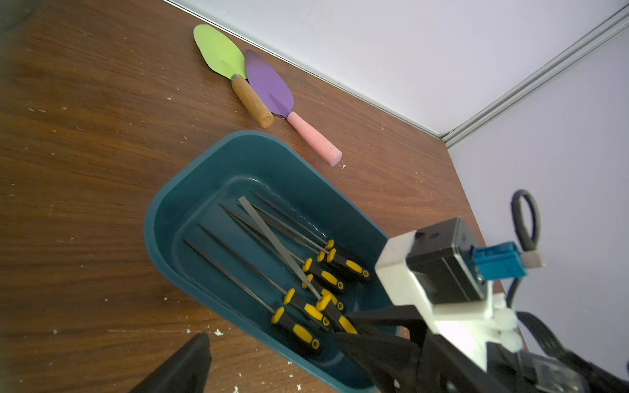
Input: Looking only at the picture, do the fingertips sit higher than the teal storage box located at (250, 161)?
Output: No.
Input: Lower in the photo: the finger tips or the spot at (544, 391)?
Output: In the photo, the spot at (544, 391) appears lower than the finger tips.
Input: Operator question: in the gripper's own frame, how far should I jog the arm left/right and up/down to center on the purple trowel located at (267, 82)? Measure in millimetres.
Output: The sideways and vertical offset from the gripper's axis to the purple trowel located at (267, 82) is 75 mm left and 103 mm up.
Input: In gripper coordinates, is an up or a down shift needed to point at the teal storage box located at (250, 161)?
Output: For pointing at the teal storage box located at (250, 161), the required vertical shift in the end effector's frame is up.
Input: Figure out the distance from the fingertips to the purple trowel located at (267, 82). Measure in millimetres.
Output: From the fingertips, the distance to the purple trowel comes to 364 mm.
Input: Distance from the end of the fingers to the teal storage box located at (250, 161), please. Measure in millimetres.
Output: The teal storage box sits 202 mm from the gripper's fingertips.
